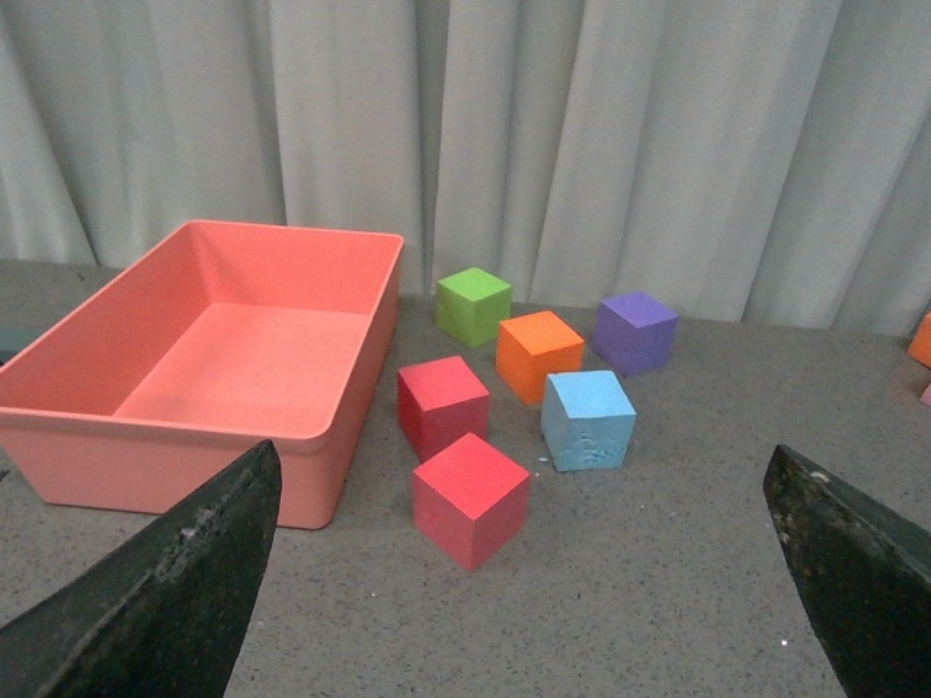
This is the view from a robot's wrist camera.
the blue block seen at (586, 420) lateral side vs the fingertips: right
the blue block seen at (586, 420) ahead of fingertips along the approach axis: 11.6 in
